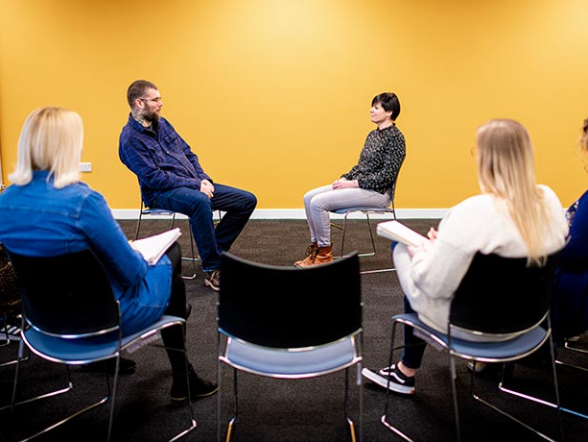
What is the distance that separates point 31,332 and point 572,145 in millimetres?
5532

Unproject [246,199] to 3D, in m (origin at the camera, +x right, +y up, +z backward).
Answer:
(-0.34, 0.15, -4.32)

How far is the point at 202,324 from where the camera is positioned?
135 inches

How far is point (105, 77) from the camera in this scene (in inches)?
239

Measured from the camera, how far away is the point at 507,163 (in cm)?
196

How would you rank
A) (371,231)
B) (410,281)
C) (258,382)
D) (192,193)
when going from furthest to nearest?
(371,231)
(192,193)
(258,382)
(410,281)

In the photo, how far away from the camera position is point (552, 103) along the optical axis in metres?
6.00

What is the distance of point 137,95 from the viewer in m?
4.07

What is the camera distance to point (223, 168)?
6.25 meters

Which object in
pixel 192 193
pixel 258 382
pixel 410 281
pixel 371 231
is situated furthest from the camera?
pixel 371 231

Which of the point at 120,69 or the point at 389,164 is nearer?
the point at 389,164

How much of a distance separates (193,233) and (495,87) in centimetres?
358

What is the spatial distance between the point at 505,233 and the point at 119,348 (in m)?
1.32

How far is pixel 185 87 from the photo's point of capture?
6.08 meters

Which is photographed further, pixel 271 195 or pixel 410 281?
pixel 271 195

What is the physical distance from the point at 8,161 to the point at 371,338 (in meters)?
4.66

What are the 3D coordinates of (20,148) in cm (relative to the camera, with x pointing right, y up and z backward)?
(-93, 25, -209)

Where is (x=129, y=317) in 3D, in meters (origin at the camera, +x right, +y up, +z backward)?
(-0.58, -0.34, -2.15)

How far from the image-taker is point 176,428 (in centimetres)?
235

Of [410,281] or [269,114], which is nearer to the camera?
[410,281]

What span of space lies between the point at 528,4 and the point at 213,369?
16.2ft

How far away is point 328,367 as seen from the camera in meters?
1.94

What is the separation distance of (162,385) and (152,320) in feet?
1.97
